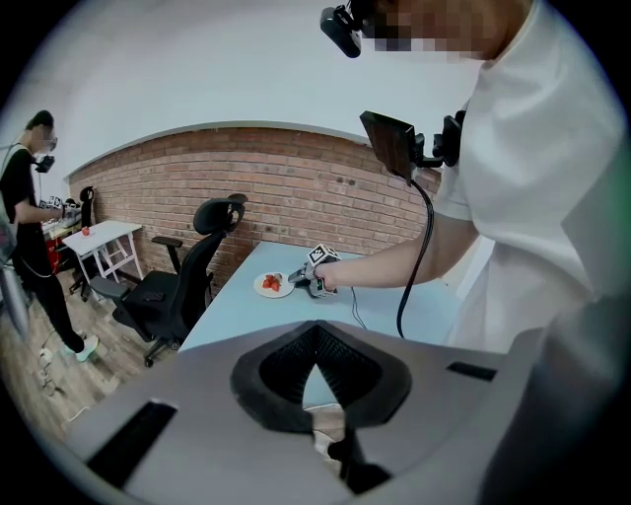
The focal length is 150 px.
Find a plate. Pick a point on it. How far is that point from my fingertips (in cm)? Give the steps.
Where the fingertips would meet: pixel (325, 318), depth ~ 11.0 cm
Plate: pixel (286, 286), depth ~ 56.3 cm
Ahead = object depth - fingertip depth = 56.3 - 11.0 = 45.3 cm
Right of the fingertips ~ -12.0 cm
Down from the fingertips ~ 8.8 cm
Distance = sqrt(ahead**2 + right**2 + down**2) = sqrt(45.3**2 + (-12.0)**2 + 8.8**2) = 47.7 cm
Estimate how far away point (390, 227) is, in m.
0.92
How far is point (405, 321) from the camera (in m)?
0.48
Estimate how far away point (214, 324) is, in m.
0.35
